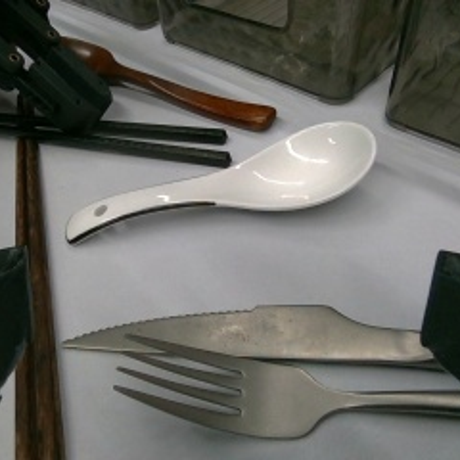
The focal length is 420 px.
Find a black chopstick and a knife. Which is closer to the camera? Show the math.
Black chopstick: at (196, 135), depth ≈ 21.4 cm
Knife: at (301, 332), depth ≈ 13.9 cm
Compare the depths: 13.9 < 21.4
Answer: knife
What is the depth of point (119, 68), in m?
0.26
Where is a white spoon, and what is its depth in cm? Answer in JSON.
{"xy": [311, 167], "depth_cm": 17.5}
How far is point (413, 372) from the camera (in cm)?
12.6
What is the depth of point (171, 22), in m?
0.28
